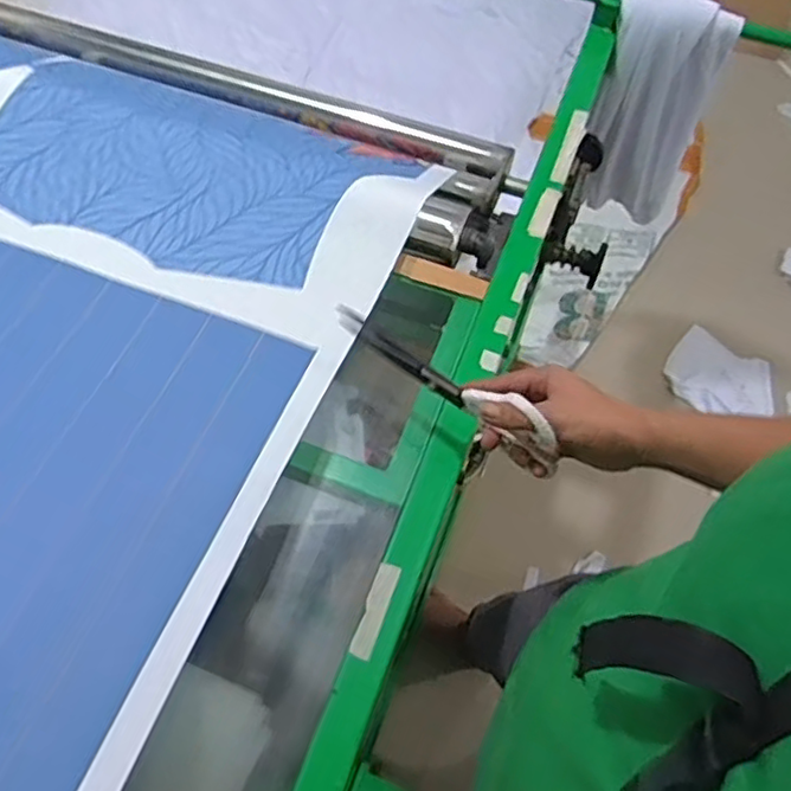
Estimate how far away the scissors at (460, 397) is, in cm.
65.6
